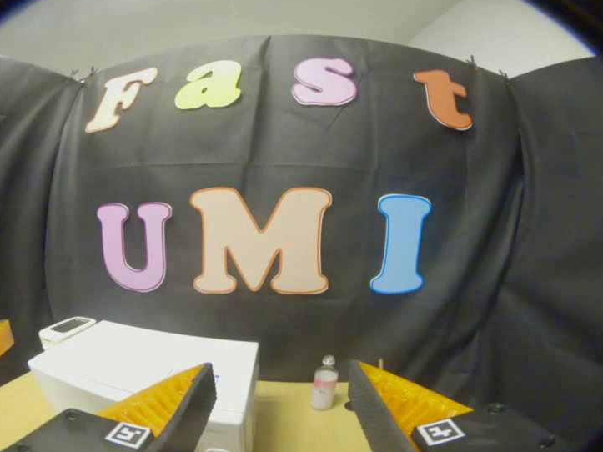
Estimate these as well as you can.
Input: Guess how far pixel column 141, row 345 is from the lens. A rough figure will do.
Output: 42 cm.
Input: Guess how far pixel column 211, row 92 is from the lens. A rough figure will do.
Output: 67 cm.
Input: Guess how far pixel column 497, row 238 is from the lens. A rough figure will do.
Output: 67 cm.
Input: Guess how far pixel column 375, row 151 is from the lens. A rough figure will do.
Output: 66 cm.
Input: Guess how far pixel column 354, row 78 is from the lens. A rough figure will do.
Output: 68 cm.
